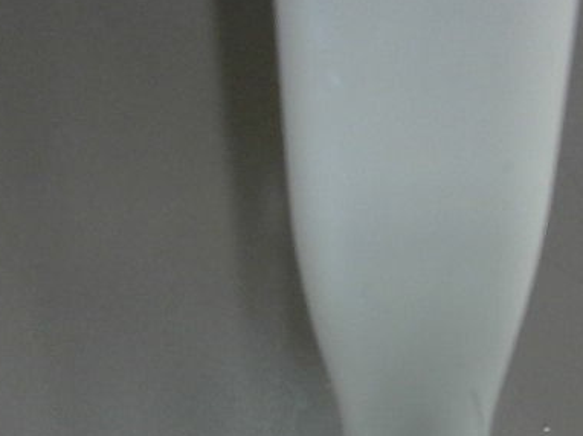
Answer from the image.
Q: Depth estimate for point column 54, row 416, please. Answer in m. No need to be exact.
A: Close to 0.21 metres.
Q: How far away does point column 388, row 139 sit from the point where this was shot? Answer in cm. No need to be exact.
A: About 16 centimetres.
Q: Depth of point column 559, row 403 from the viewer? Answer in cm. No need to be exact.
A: 21 centimetres from the camera.
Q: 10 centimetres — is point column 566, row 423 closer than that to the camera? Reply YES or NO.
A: NO
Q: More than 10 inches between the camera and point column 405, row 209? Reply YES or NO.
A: NO
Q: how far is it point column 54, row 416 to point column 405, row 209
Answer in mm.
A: Just about 122 millimetres.
